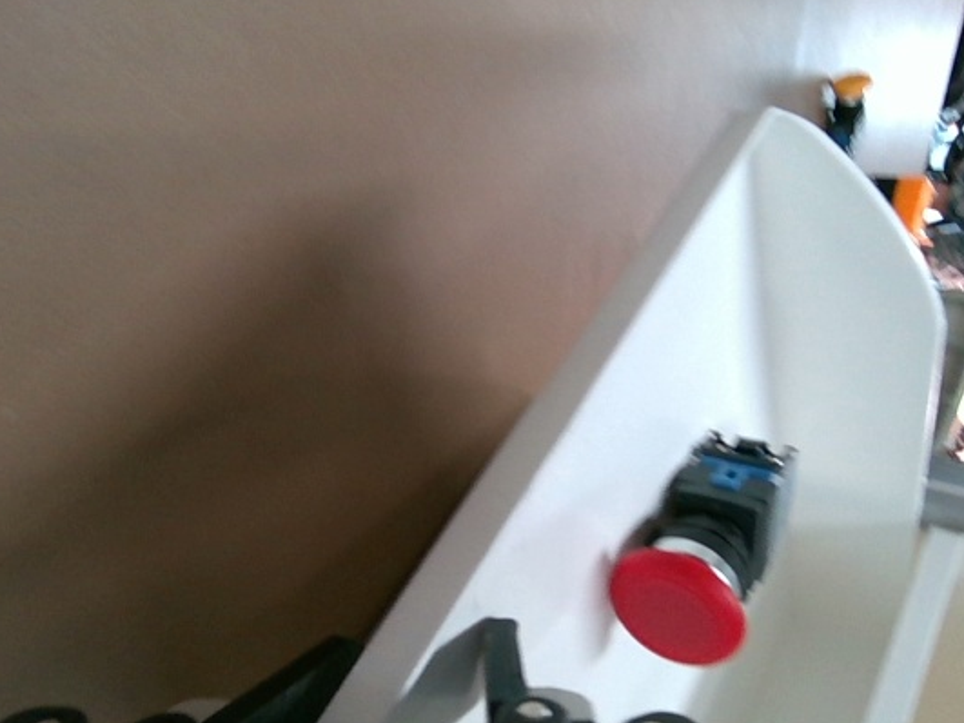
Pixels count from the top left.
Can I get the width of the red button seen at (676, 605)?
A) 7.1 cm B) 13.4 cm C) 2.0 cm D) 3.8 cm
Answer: D) 3.8 cm
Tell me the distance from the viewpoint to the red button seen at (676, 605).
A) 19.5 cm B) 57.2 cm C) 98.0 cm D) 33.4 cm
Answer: A) 19.5 cm
